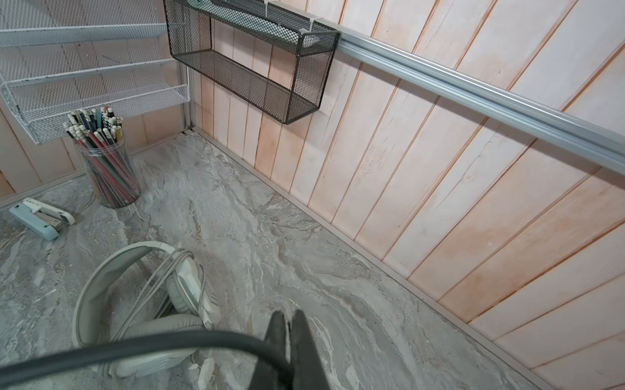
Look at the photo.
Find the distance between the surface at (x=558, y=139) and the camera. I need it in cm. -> I'd estimate 33.7 centimetres.
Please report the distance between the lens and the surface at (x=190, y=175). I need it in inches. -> It's 24.4 inches away.
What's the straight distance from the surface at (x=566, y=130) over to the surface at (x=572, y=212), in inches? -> That's roughly 5.6 inches.
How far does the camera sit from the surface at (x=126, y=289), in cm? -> Somewhere near 40.4 centimetres.
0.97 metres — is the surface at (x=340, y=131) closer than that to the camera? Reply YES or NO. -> YES
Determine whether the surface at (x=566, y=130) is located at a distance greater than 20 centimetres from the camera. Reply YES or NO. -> YES
